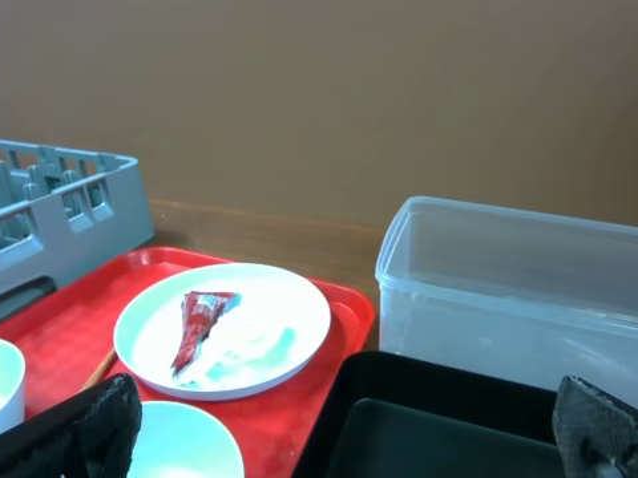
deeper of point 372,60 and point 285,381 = point 372,60
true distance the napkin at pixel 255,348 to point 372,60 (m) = 0.376
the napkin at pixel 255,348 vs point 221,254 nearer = napkin at pixel 255,348
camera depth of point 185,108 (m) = 0.635
